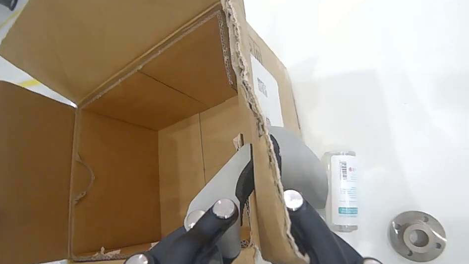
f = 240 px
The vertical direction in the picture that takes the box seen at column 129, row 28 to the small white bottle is down.
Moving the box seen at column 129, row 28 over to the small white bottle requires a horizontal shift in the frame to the right.
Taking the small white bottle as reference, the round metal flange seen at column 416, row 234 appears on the right side in the photo.
